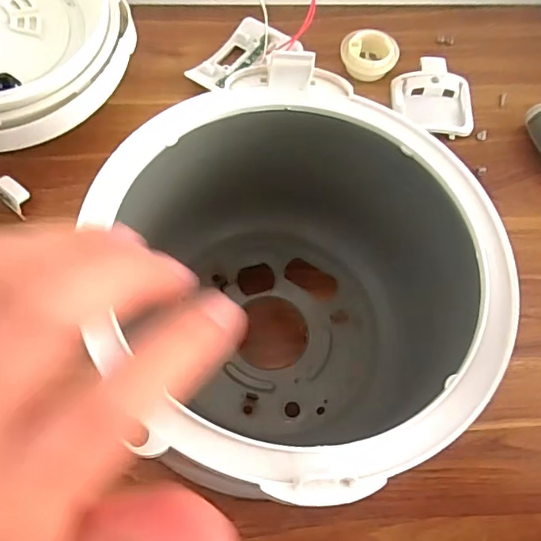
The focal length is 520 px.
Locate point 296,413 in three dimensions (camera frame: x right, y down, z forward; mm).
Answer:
(16, 89, 327)

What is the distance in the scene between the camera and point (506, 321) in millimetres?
244

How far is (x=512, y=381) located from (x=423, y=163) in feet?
0.62

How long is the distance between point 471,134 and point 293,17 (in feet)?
0.70

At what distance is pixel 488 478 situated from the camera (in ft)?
1.13

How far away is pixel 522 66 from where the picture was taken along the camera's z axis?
520 millimetres

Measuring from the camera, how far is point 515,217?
1.447 feet

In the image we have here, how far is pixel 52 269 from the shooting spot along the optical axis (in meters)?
0.13

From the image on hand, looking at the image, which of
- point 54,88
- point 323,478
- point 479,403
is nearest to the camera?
point 323,478

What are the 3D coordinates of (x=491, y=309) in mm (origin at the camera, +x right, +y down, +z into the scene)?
(103, 18, 244)

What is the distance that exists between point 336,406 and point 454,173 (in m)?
0.16

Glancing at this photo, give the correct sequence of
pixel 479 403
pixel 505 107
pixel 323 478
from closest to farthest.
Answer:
pixel 323 478
pixel 479 403
pixel 505 107

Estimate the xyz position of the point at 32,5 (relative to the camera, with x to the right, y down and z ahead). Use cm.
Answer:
(-19.8, -22.1, 43.5)

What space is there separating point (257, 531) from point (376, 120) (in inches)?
10.14

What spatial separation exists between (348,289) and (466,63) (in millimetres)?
301

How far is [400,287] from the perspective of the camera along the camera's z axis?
13.64 inches

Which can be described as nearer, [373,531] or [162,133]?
[162,133]

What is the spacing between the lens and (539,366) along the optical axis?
14.98 inches

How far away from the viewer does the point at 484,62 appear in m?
0.52

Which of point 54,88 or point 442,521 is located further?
point 54,88

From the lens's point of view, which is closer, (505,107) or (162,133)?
(162,133)

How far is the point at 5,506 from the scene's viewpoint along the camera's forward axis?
13.9 centimetres

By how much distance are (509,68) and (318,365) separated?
0.38 metres
